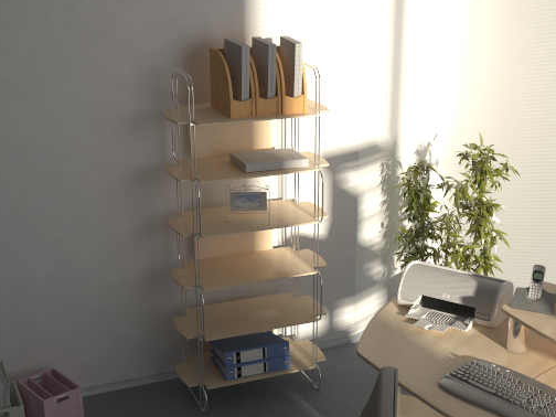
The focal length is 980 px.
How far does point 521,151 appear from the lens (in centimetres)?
520

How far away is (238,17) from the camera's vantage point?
14.7 ft

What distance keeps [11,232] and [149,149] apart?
701 millimetres

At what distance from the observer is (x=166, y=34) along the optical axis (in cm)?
438

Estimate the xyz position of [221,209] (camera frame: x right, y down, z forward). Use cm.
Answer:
(-26, 0, 463)

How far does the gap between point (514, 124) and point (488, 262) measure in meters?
0.78

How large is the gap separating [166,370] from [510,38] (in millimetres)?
2458

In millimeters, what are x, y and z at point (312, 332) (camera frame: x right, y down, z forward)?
(184, 656, 5150)

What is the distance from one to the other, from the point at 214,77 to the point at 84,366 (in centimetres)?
152

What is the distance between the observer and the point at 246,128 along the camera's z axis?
4.59m

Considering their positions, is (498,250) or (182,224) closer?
(182,224)

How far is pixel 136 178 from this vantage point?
4.53 meters

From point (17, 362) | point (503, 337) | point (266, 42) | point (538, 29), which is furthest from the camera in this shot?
point (538, 29)

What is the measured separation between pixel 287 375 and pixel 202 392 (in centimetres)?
44

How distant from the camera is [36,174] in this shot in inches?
172

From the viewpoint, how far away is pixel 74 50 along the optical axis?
426 cm

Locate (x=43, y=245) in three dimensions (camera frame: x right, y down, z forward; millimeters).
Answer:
(-1039, 168, 4464)

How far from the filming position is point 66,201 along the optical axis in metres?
4.44

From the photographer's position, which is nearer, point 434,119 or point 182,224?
point 182,224

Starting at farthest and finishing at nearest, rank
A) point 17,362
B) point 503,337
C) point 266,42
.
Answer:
point 17,362
point 266,42
point 503,337

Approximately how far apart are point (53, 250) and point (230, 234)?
81 cm

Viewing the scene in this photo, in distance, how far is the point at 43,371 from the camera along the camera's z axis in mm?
4645

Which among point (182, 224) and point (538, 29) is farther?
point (538, 29)
